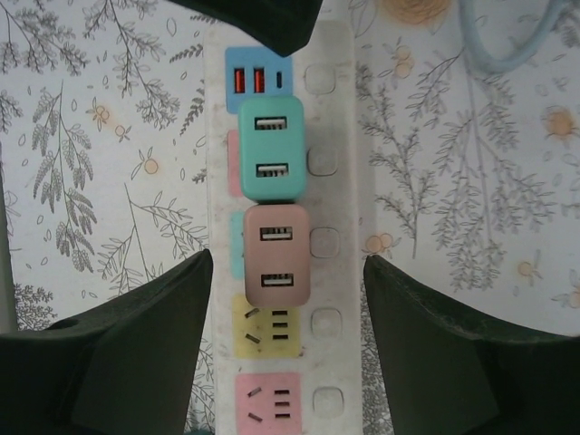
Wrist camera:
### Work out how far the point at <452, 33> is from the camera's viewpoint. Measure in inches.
8.4 inches

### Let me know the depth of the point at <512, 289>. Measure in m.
0.216 metres

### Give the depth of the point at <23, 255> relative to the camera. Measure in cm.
21.1 centimetres

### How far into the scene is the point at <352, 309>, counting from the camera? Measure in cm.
18.4 centimetres

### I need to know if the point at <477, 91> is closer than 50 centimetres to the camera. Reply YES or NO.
YES

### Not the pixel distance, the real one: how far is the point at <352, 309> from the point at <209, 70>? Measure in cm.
14.3 centimetres

